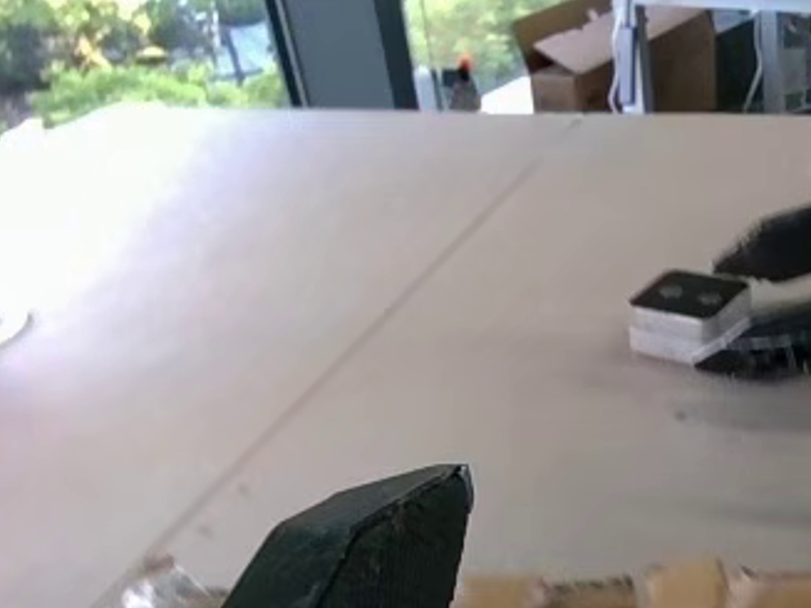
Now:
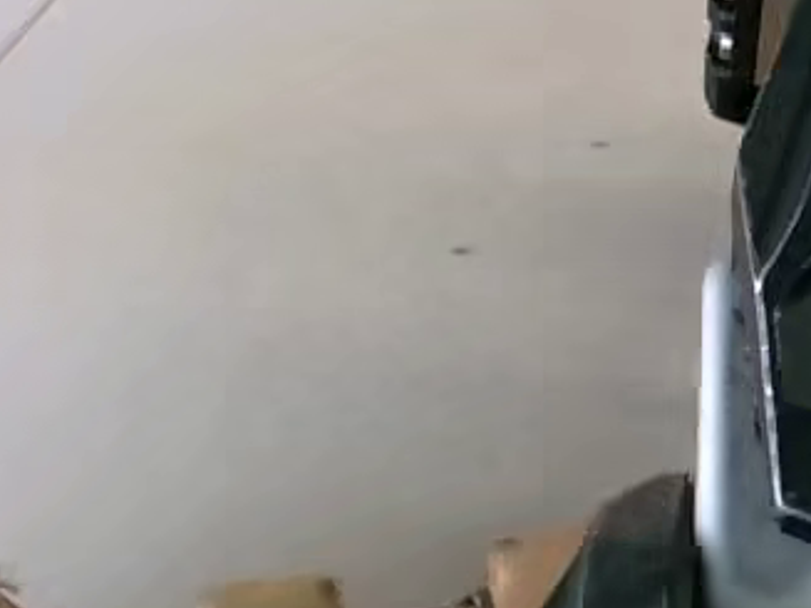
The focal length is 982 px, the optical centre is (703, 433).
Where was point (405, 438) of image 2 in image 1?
[629, 542]
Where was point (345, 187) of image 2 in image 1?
[614, 382]
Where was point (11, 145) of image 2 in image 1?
[406, 360]
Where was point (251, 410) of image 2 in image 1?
[530, 521]
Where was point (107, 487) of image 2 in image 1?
hidden
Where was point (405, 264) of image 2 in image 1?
[647, 431]
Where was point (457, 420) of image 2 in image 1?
[667, 533]
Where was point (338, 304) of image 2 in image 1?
[597, 456]
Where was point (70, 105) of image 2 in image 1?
[444, 335]
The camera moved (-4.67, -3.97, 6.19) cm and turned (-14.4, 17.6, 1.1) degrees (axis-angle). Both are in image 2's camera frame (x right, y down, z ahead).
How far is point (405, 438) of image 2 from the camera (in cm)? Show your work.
Same point in image 1: (629, 542)
Lens distortion: small
Without the rotation = (629, 542) rotated by (14.4, -17.6, -1.1) degrees = (305, 295)
Disparity in y = 295 − 438 = -143 px
Pixels from centre = 295 − 433 = -138 px
Depth = (focal length × move down − pixels from centre × move ahead) ÷ disparity = (982 × (-3.97) − (-138) × 6.19) ÷ (-143) = (-3898.54 − (-854.22)) ÷ (-143) = -3044.32 ÷ (-143) = 21.3 cm
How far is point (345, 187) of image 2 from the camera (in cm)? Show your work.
Same point in image 1: (614, 382)
Lens distortion: small
Without the rotation = (614, 382) rotated by (14.4, -17.6, -1.1) degrees = (272, 114)
Disparity in x = 272 − 345 = -73 px
Pixels from centre = 272 − 703 = -431 px
Depth = (focal length × move right − pixels from centre × move ahead) ÷ disparity = (982 × (-4.67) − (-431) × 6.19) ÷ (-73) = (-4585.94 − (-2667.89)) ÷ (-73) = -1918.05 ÷ (-73) = 26.3 cm
